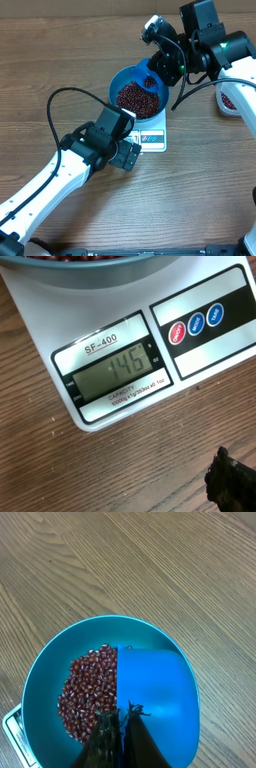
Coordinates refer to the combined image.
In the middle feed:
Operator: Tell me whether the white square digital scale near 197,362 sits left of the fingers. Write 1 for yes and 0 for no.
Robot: 0
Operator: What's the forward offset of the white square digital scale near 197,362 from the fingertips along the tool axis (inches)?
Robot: roughly 3.2 inches
